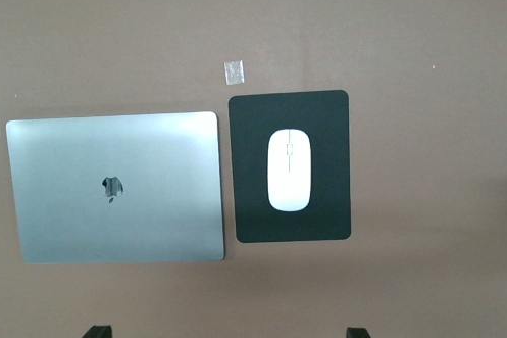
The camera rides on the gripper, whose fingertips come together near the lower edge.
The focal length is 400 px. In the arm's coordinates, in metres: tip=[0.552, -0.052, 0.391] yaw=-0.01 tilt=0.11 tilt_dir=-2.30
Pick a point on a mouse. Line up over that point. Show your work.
Mouse: pixel (289, 144)
Going straight down, the gripper lands at: (268, 183)
Offset right in the picture ≈ 0.029 m
Offset up in the picture ≈ 0.054 m
Picture right, in the arm's axes = (cos(yaw), sin(yaw)) = (cos(-0.01), sin(-0.01)) = (1.000, -0.010)
Picture up, in the arm's axes = (-sin(yaw), cos(yaw)) = (0.010, 1.000)
Move = offset right × picture right + offset up × picture up = 0.029 × (1.000, -0.010) + 0.054 × (0.010, 1.000) = (0.030, 0.054) m
New position = tip + move = (0.552, -0.052) + (0.030, 0.054) = (0.582, 0.002) m
Length of the move = √(0.030² + 0.054²) = 0.062 m
Already lined up (within 0.02 m)? 0.062 ≥ 0.02, so no
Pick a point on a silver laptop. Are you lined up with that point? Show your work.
Silver laptop: pixel (112, 188)
Going straight down, the gripper lands at: (268, 183)
Offset right in the picture ≈ -0.221 m
Offset up in the picture ≈ -0.003 m
Picture right, in the arm's axes = (cos(yaw), sin(yaw)) = (cos(-0.01), sin(-0.01)) = (1.000, -0.010)
Picture up, in the arm's axes = (-sin(yaw), cos(yaw)) = (0.010, 1.000)
Move = offset right × picture right + offset up × picture up = -0.221 × (1.000, -0.010) + (-0.003) × (0.010, 1.000) = (-0.221, -0.001) m
New position = tip + move = (0.552, -0.052) + (-0.221, -0.001) = (0.331, -0.053) m
Length of the move = √((-0.221)² + (-0.001)²) = 0.221 m
Lined up (within 0.02 m)? 0.221 ≥ 0.02, so no
